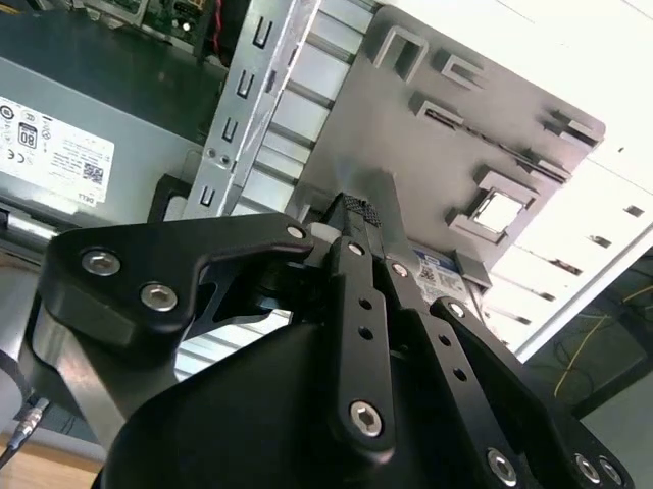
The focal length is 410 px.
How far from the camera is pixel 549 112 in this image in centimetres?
33.2

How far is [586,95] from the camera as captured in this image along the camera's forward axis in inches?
13.01

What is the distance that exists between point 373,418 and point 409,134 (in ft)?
1.022

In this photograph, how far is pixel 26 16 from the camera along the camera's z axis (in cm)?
23.1

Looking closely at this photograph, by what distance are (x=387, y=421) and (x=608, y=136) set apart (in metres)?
0.388

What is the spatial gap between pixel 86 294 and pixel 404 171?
325 millimetres

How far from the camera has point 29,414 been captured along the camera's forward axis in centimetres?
42.1

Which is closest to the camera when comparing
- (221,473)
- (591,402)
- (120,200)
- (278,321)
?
(221,473)

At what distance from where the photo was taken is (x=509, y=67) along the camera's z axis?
1.054 feet

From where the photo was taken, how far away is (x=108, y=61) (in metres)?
0.234

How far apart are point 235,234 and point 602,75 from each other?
356 millimetres

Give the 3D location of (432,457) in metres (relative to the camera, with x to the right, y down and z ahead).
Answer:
(0.019, 0.039, 0.073)

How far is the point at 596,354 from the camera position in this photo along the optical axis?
1.607 metres

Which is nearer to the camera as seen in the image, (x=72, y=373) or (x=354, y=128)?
(x=72, y=373)

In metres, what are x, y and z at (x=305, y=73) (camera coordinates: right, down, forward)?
(-0.016, -0.138, 0.331)

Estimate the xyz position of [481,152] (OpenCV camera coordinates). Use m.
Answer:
(0.136, -0.078, 0.351)

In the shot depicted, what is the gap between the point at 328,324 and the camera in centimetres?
8.9

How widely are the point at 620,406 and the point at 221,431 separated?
2.150m

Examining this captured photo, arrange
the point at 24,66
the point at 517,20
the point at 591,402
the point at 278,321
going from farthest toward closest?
the point at 591,402, the point at 278,321, the point at 517,20, the point at 24,66

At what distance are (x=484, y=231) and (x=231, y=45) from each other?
0.962ft

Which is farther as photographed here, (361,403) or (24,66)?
(24,66)

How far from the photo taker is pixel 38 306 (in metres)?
0.076

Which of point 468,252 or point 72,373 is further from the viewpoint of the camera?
point 468,252
